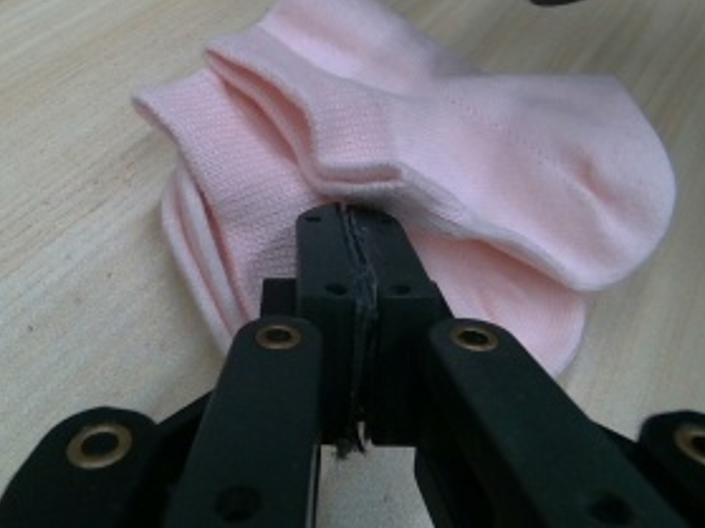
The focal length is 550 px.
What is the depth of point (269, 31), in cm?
12.8
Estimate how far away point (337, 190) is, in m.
0.104
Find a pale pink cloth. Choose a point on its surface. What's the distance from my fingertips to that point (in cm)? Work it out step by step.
Where the fingertips would meet: pixel (342, 261), depth ≈ 11.4 cm
Pale pink cloth: pixel (334, 112), depth ≈ 10.6 cm
Forward = object depth − fingertip depth = 10.6 − 11.4 = -0.8 cm
Right of the fingertips ≈ -0.2 cm
Down from the fingertips ≈ -2.9 cm
Straight-line distance = √(forward² + right² + down²) = √((-0.8)² + (-0.2)² + (-2.9)²) = 3.0 cm
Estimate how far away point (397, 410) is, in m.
0.073
